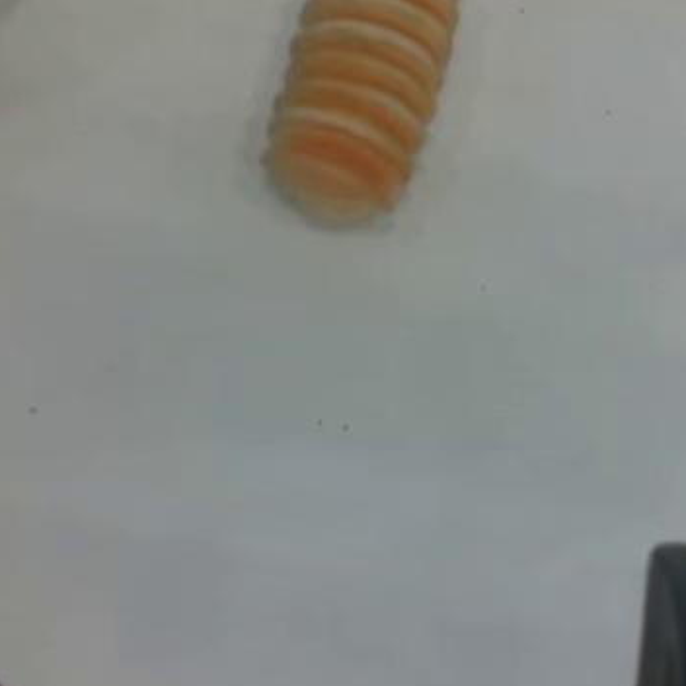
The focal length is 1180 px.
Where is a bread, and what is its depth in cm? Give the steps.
Pixel: (365, 69)
Edge pixels: (292, 48), (439, 91)
Size in the image = √((439 - 292)² + (91 - 48)²) = 153 px
Real size ≈ 6.2 cm
Depth = focal length × real size / size in the image = 1180 × 6.2 / 153 = 47.8 cm
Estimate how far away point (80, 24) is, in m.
0.519
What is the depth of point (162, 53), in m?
0.516
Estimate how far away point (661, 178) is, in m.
0.510
